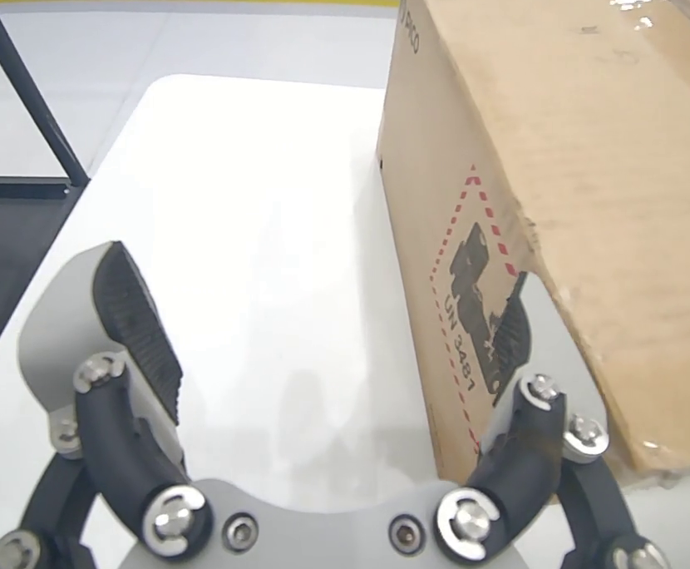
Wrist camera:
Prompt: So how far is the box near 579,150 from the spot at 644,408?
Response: 9cm

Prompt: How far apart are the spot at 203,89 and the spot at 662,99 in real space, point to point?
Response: 41cm

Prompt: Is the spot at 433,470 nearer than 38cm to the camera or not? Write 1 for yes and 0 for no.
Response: 1

